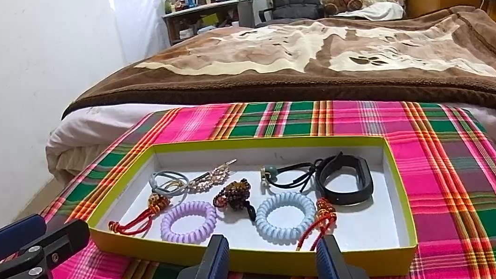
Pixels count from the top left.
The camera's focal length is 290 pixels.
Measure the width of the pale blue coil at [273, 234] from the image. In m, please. About 0.050 meters across.
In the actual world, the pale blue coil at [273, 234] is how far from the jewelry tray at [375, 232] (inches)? 3.3 inches or so.
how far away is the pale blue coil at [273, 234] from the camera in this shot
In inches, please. The depth is 9.1 inches.
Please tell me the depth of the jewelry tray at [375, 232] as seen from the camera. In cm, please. 22.5 centimeters from the camera.
